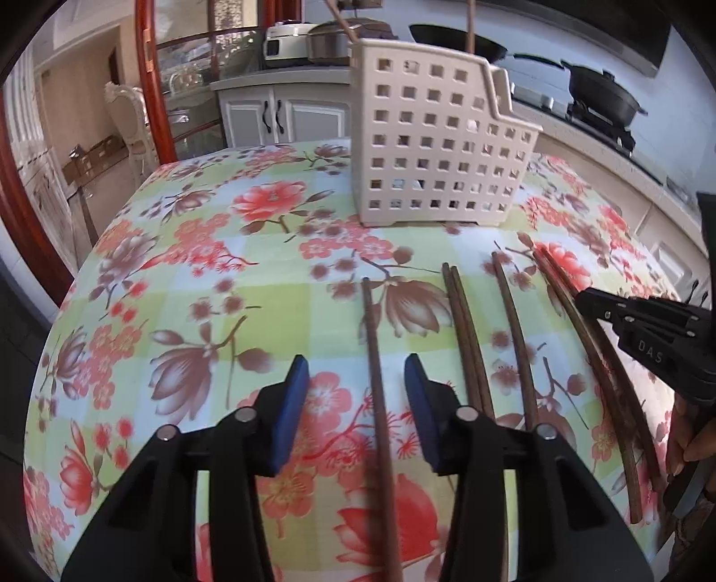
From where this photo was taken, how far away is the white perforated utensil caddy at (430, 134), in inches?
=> 6.4 in
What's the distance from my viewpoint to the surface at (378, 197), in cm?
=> 20.2 cm
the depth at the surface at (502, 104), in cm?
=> 18.5 cm
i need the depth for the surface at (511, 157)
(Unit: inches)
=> 7.0 in
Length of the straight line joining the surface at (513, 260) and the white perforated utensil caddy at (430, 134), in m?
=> 0.125 m
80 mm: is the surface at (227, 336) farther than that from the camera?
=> yes
